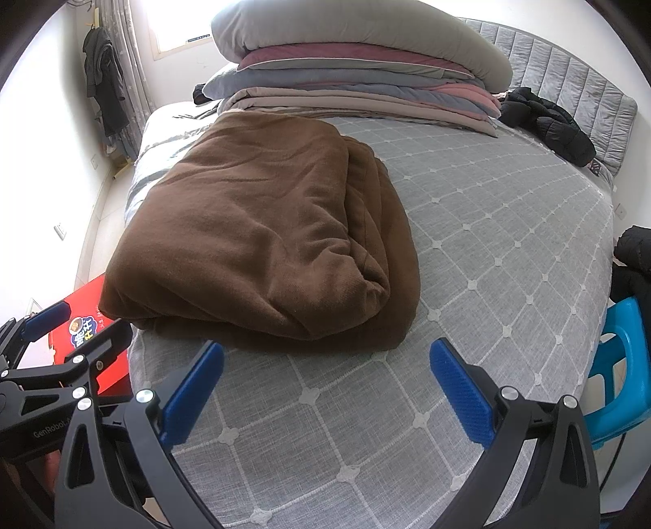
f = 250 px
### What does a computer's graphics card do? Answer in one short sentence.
It processes and produces the images shown on the screen.

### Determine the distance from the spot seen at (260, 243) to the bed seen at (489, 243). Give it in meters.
about 0.330 m

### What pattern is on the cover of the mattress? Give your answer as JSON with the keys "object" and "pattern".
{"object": "mattress cover", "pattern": "diamond lattice of pale lines"}

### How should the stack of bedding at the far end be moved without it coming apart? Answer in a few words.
Support it from underneath, keeping it level.

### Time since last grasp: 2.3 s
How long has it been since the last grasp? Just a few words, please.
2.3 seconds

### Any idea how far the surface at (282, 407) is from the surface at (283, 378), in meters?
about 0.027 m

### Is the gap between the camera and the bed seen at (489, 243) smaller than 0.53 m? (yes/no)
yes

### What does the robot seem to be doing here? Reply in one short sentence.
It seems to be folding a soft piece of fabric on a bed.

